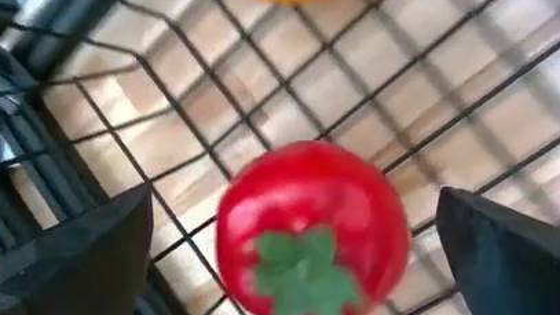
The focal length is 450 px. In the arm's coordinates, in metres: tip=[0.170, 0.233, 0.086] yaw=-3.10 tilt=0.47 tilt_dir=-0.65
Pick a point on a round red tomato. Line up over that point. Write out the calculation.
Round red tomato: at (314, 237)
Spot straight below the gripper: (330, 181)
Offset right in the picture ~ -0.004 m
Offset up in the picture ~ -0.017 m
Picture right, in the arm's axes = (cos(yaw), sin(yaw)) = (cos(-3.10), sin(-3.10)) = (-0.999, -0.042)
Picture up, in the arm's axes = (-sin(yaw), cos(yaw)) = (0.042, -0.999)
Move = offset right * picture right + offset up * picture up = -0.004 * (-0.999, -0.042) + (-0.017) * (0.042, -0.999) = (0.003, 0.017) m
Target = tip + move = (0.170, 0.233) + (0.003, 0.017) = (0.173, 0.250) m
Length of the move = sqrt(0.003**2 + 0.017**2) = 0.017 m
Lined up already (within 0.02 m)? 0.017 < 0.02, so yes
